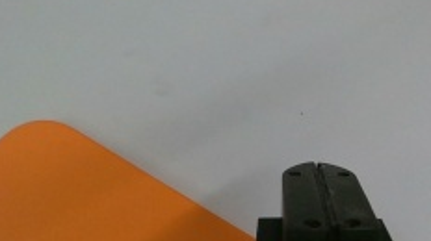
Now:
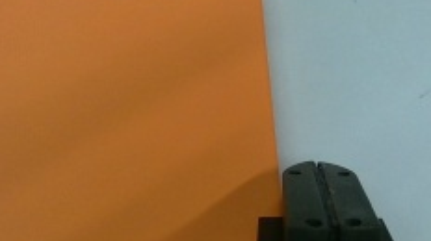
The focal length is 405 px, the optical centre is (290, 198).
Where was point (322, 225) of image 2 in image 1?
on the gripper
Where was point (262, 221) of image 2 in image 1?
on the gripper
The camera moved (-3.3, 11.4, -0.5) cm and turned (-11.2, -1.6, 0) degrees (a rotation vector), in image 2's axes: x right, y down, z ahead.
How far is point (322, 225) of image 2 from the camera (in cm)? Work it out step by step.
Same point in image 1: it moves with the camera, so can't triangulate
Depth ≈ 8.0 cm
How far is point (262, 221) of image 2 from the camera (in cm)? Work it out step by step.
Same point in image 1: it moves with the camera, so can't triangulate
Depth ≈ 8.8 cm
